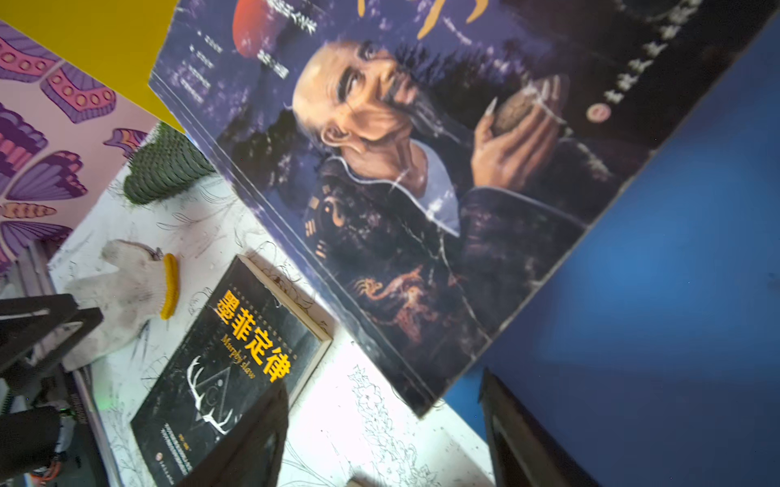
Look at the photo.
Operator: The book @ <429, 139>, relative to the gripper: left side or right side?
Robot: Right
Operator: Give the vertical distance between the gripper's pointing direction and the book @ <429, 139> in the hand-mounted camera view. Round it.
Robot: Up 0.07 metres
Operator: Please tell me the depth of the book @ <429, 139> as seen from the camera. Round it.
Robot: 0.09 metres
